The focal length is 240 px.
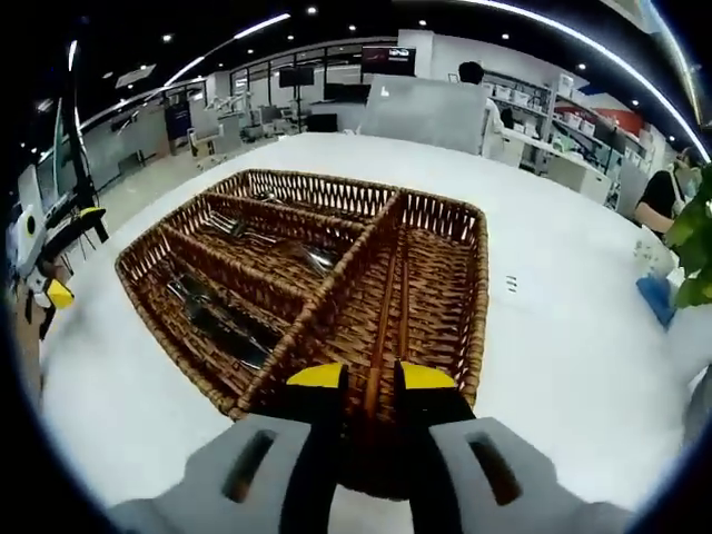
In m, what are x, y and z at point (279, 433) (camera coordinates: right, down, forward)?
(-0.027, 0.053, 0.053)

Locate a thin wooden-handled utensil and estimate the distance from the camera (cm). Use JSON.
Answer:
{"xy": [404, 304], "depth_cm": 18.4}

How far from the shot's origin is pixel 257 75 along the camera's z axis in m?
3.687

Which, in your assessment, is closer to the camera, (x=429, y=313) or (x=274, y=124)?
(x=429, y=313)

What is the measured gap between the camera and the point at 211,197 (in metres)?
0.260

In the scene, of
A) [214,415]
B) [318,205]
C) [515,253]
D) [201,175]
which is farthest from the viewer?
[201,175]

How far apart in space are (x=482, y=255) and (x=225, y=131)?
478.4 cm

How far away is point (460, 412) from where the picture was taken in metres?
0.068

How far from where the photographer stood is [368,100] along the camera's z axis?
76.9 centimetres

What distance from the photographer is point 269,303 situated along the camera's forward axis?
165 millimetres

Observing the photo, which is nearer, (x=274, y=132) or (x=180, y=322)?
(x=180, y=322)

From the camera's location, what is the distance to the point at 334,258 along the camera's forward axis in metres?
0.221

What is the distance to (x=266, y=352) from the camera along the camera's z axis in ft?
0.486

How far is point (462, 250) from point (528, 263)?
0.098 meters

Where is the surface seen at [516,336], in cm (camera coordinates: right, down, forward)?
(12.8, 6.7, 16.7)

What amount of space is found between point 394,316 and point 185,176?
422.7 cm

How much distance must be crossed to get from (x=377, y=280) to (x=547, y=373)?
17.4cm

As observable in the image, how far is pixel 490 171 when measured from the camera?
20.40 inches
